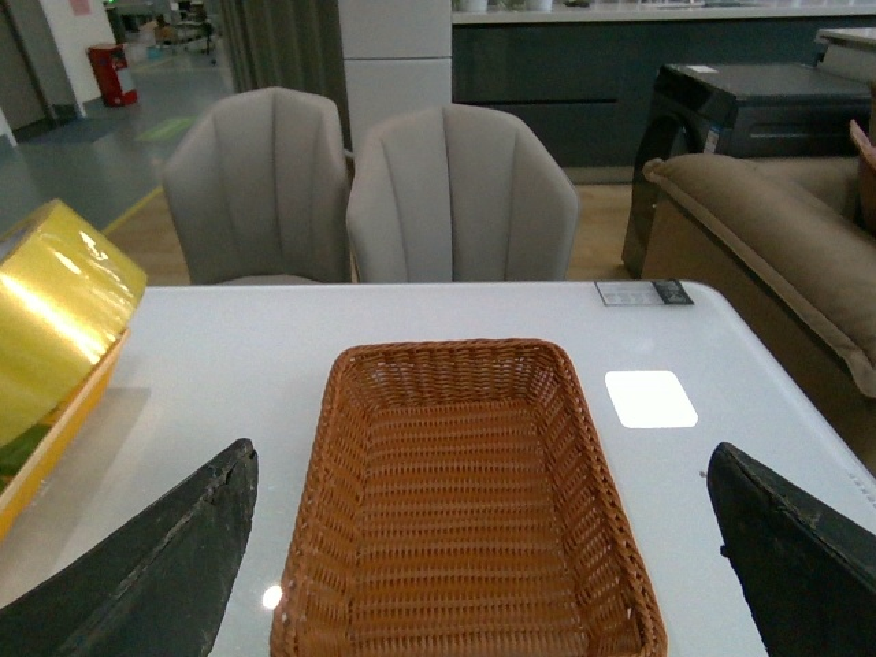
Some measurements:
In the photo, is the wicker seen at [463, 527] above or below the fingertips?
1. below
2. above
1
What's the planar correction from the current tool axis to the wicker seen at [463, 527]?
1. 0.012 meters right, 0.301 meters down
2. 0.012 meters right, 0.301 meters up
1
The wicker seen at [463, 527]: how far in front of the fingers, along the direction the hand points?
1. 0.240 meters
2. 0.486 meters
1
